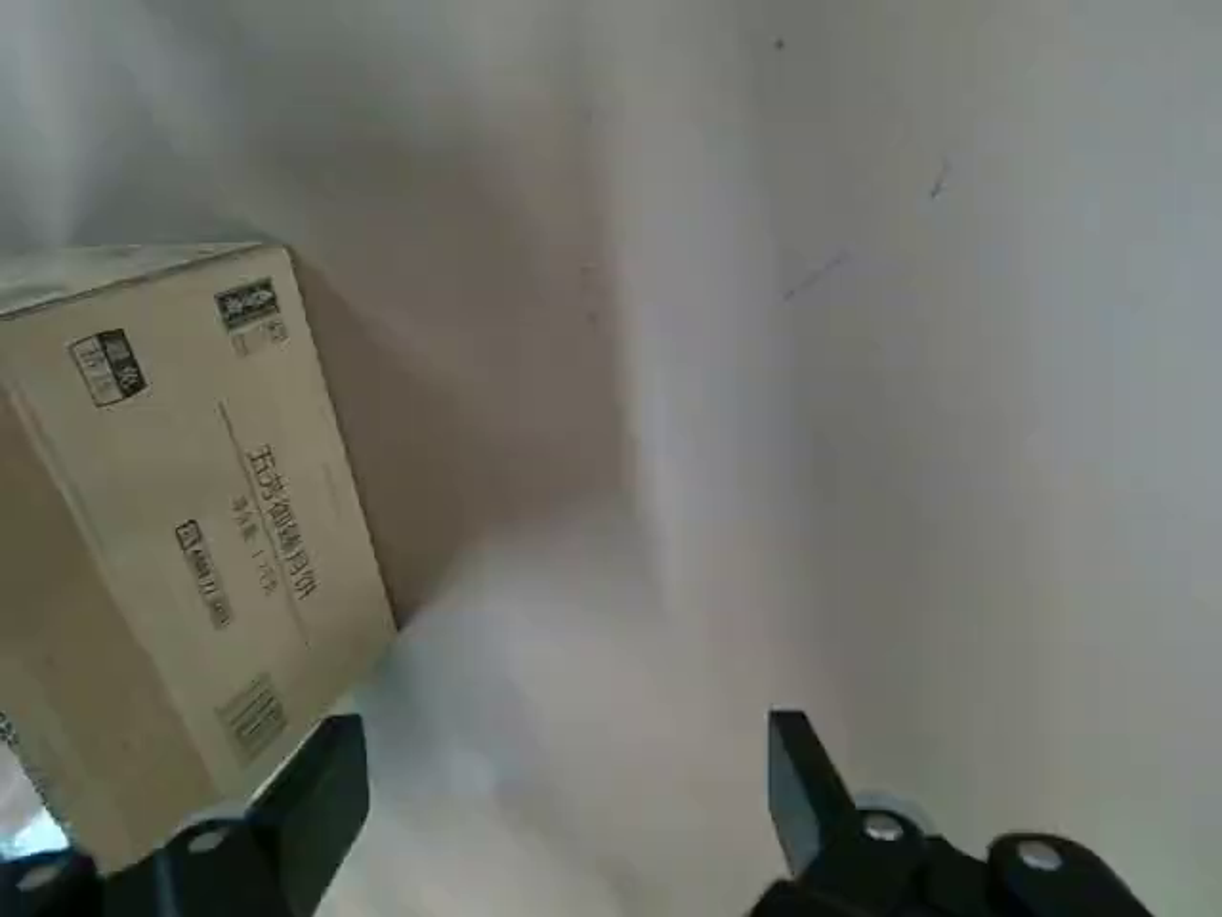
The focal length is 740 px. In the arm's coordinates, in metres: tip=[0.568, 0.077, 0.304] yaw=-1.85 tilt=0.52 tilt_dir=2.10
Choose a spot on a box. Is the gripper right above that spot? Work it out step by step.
Box: at (153, 556)
Going straight down, the gripper lands at: (800, 322)
Gap right in the picture ≈ -0.335 m
Gap up in the picture ≈ -0.127 m
Picture right, in the arm's axes = (cos(yaw), sin(yaw)) = (cos(-1.85), sin(-1.85)) = (-0.276, -0.961)
Picture up, in the arm's axes = (-sin(yaw), cos(yaw)) = (0.961, -0.276)
Move = gap right * picture right + gap up * picture up = -0.335 * (-0.276, -0.961) + (-0.127) * (0.961, -0.276) = (-0.030, 0.357) m
New position = tip + move = (0.568, 0.077) + (-0.030, 0.357) = (0.538, 0.434) m
Length of the move = sqrt((-0.030)^2 + 0.357^2) = 0.358 m
Lined up (within 0.02 m)? 0.358 >= 0.02, so no
